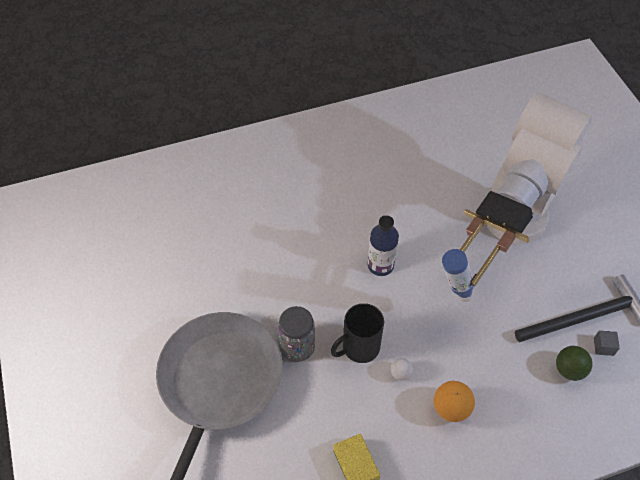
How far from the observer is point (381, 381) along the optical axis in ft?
4.788

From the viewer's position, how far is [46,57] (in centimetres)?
281.5

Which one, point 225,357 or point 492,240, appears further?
point 492,240

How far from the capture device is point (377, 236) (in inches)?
58.65

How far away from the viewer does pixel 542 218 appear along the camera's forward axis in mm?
1628

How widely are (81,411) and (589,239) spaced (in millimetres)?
1111

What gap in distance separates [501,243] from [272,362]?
492 millimetres

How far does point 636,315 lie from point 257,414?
786mm

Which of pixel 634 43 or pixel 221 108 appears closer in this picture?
pixel 221 108

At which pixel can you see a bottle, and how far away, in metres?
(383,247), 1.495 metres

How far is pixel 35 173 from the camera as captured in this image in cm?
251.3

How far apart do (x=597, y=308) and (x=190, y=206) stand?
0.894m

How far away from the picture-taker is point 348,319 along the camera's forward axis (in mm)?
1449

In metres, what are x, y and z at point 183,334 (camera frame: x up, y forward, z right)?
(-0.186, 1.479, -0.269)

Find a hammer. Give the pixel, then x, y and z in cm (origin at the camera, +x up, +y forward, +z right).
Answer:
[587, 313], at (-14.8, 151.2, 53.8)

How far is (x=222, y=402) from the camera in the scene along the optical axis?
143.2cm

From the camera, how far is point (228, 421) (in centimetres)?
141.1

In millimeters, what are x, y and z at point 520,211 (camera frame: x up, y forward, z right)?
(53, 1398, 373)
